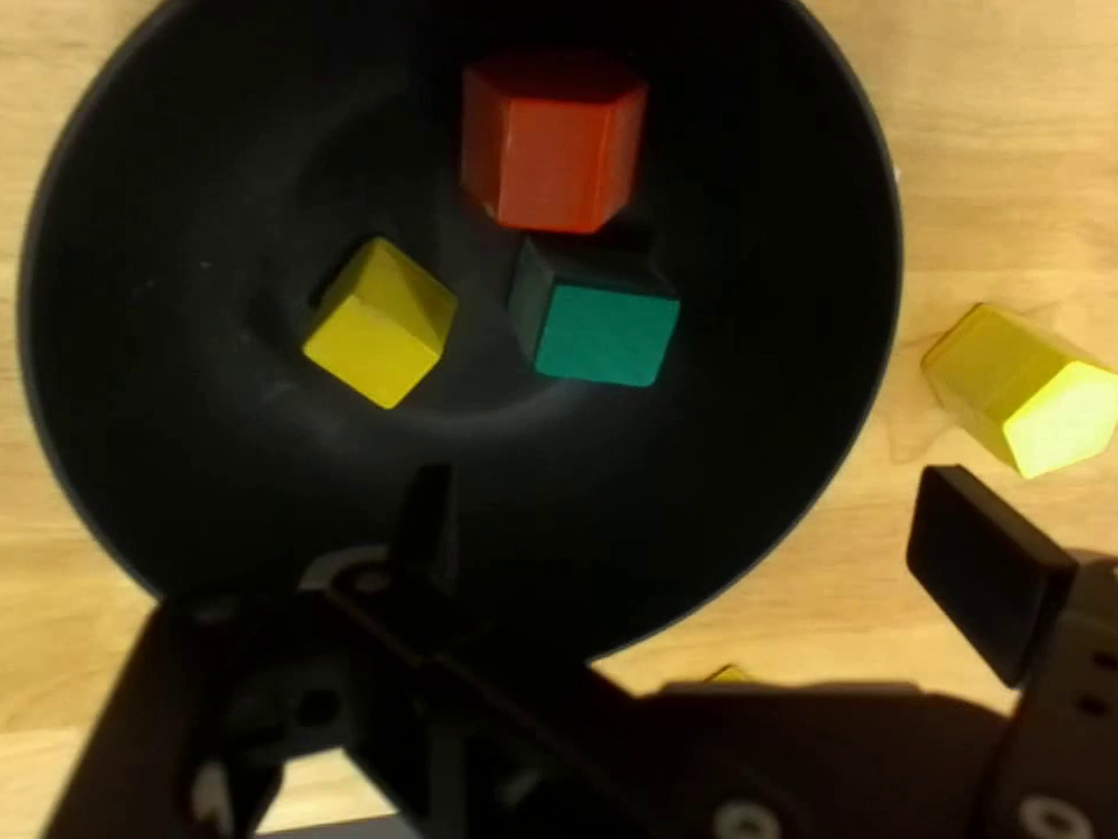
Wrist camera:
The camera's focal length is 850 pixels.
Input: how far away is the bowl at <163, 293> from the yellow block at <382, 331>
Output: 1.8 inches
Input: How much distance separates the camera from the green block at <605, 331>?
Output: 7.9 inches
